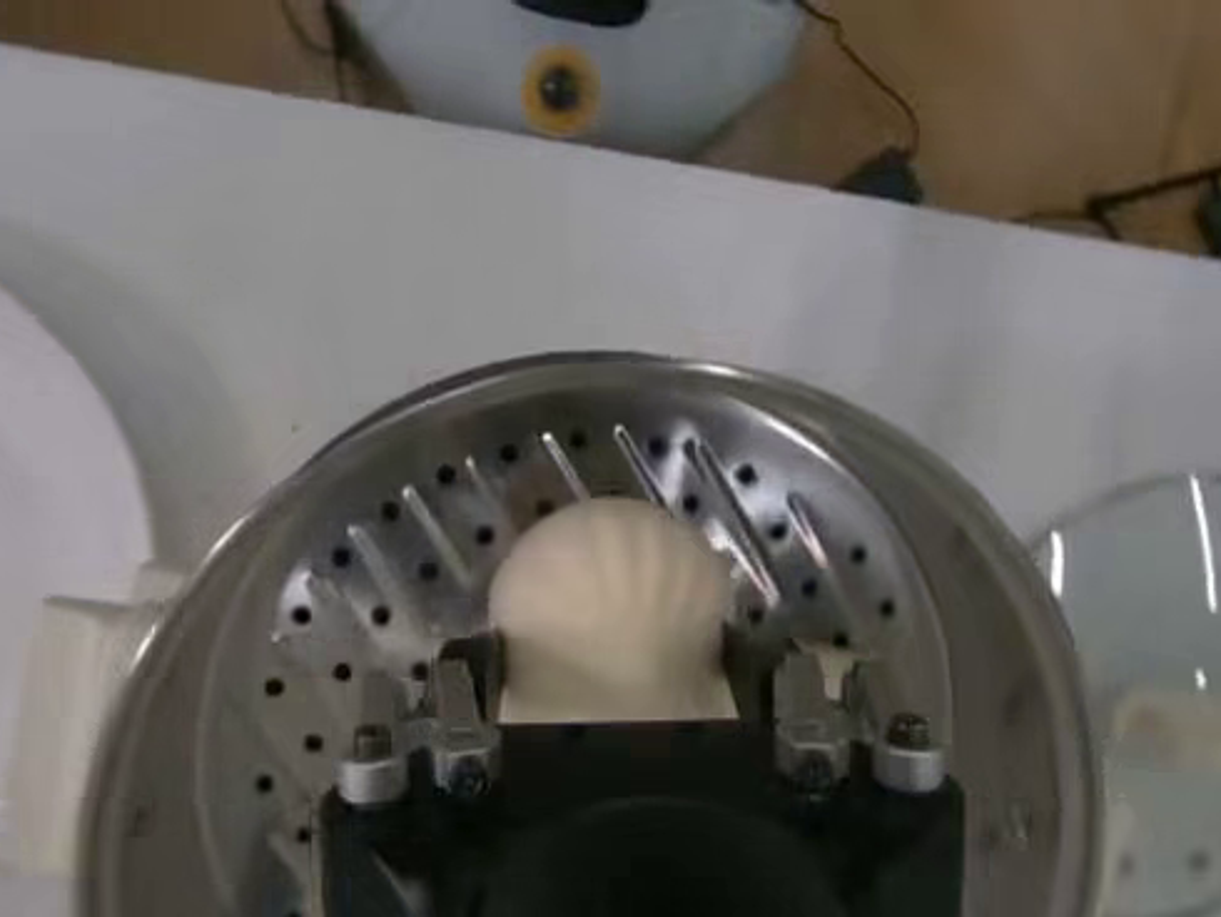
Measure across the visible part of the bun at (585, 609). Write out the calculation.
True size ~ 7.0 cm
Edge pixels: (489, 611), (731, 607)
Size in the image = sqrt((731 - 489)**2 + (611 - 607)**2) = 242 px
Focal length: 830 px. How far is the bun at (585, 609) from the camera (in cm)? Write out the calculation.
Distance from the camera = focal length * true size / size in the image = 830 * 7.0 / 242 = 24.0 cm
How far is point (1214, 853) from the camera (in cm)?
52.6
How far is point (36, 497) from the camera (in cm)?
39.8
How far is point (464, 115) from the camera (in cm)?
90.9
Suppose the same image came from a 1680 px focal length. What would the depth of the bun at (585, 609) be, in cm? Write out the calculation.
Distance from the camera = focal length * true size / size in the image = 1680 * 7.0 / 242 = 48.6 cm
